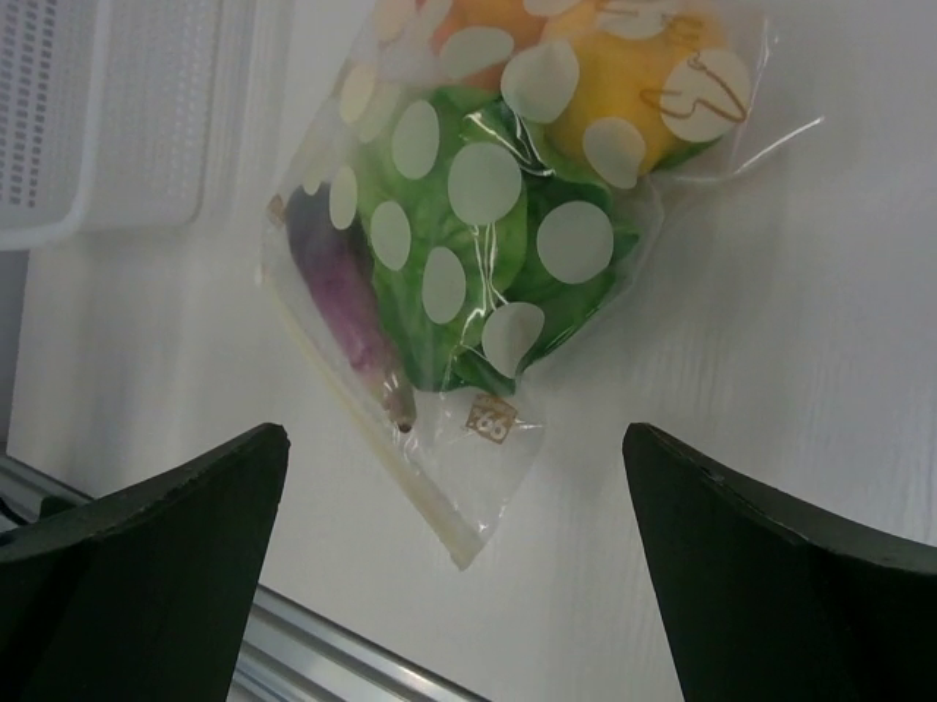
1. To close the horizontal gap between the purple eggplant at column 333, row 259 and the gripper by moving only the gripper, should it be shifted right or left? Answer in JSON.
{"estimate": "left"}
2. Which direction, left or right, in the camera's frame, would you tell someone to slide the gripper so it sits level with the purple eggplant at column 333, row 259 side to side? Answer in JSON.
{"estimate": "left"}
